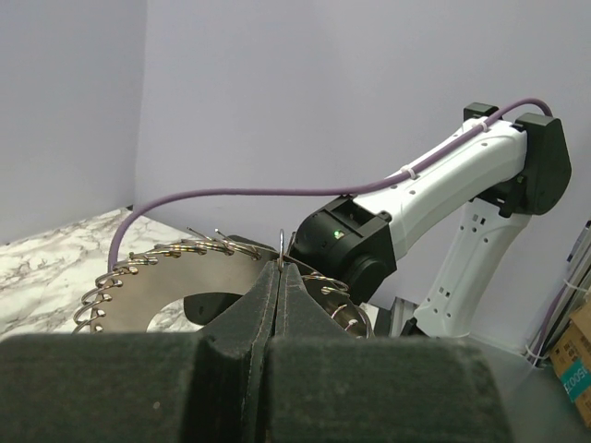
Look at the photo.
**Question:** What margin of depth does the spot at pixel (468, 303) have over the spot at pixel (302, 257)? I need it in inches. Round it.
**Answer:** 5 inches

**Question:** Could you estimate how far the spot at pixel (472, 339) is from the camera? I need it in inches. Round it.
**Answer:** 30 inches

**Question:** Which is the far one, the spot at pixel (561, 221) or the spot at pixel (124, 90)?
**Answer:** the spot at pixel (124, 90)

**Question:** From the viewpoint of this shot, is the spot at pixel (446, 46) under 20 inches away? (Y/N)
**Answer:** N

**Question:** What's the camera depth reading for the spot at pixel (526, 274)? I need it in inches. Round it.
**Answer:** 29 inches

